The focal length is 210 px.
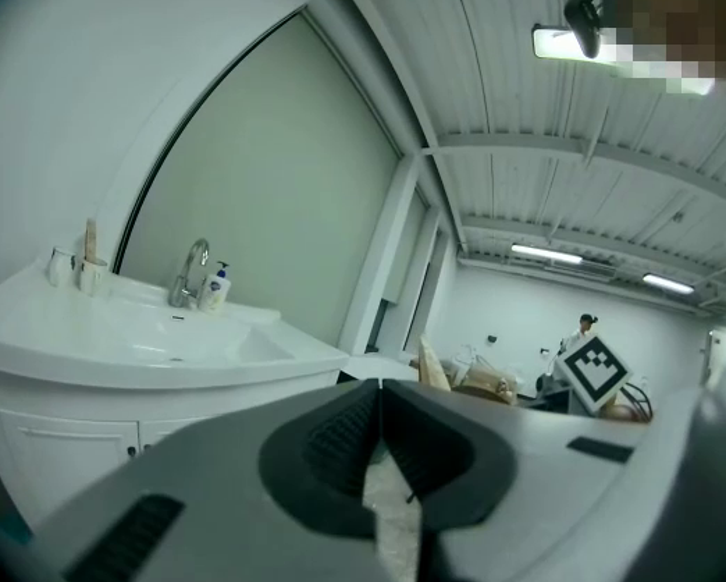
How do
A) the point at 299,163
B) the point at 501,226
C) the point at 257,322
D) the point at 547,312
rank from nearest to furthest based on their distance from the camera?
the point at 257,322
the point at 299,163
the point at 501,226
the point at 547,312

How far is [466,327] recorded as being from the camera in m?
3.941

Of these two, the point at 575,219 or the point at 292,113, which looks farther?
the point at 575,219

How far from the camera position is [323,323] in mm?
1596

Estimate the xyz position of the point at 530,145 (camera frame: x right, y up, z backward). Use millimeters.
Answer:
(1495, 1308, -1290)

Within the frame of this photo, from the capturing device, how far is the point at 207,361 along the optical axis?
2.068 feet

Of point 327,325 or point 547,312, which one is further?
point 547,312

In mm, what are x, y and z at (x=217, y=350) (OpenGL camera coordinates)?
(-549, -227, -710)

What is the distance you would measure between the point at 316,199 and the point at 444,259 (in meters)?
2.683

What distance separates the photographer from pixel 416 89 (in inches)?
48.31

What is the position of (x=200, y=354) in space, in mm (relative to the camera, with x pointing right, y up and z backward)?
(-571, -227, -640)

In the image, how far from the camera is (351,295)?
5.938 ft

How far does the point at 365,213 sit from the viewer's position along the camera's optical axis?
1.699 meters

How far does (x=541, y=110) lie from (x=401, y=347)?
2.899 meters

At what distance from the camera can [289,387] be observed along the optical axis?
1.892 ft

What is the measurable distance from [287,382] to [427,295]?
3038mm

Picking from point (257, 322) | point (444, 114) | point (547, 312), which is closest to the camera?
point (257, 322)

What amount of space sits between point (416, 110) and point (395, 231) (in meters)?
1.133

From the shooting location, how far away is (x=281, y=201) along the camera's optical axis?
106.6 centimetres

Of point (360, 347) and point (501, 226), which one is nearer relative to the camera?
point (360, 347)

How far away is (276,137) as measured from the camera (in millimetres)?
910

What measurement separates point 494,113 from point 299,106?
1.691 metres

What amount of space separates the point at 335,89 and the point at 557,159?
2.205 meters
